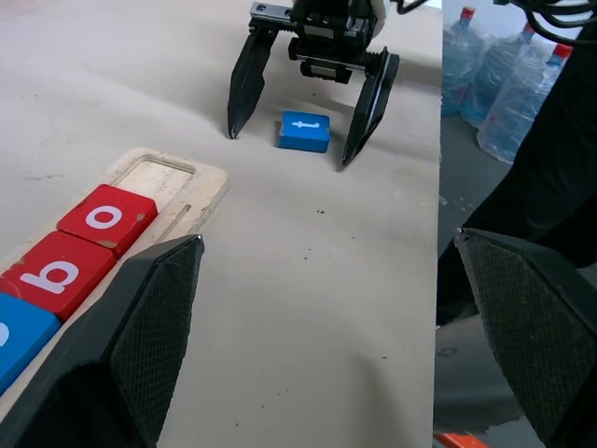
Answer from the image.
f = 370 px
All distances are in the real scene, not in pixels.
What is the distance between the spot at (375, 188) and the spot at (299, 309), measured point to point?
Straight line: 9.3 cm.
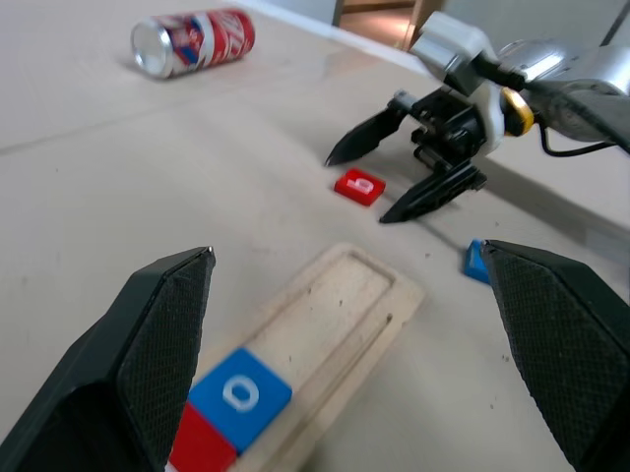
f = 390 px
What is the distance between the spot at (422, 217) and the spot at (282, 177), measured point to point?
Straight line: 10.7 cm.
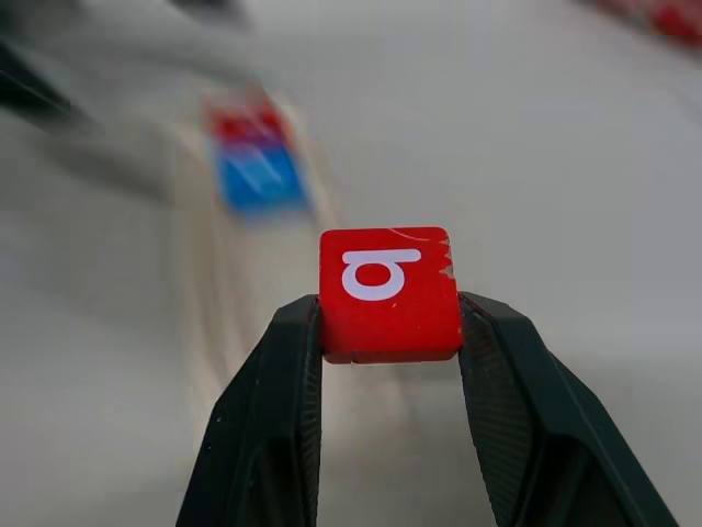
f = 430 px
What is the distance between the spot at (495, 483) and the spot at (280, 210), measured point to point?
Straight line: 12.3 cm.
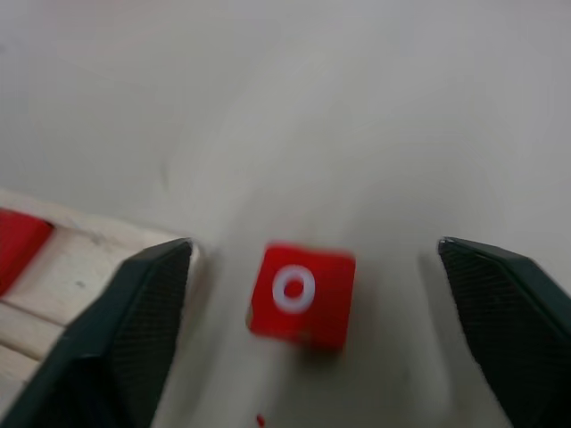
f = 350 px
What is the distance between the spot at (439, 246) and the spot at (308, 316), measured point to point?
Straight line: 4.3 cm.
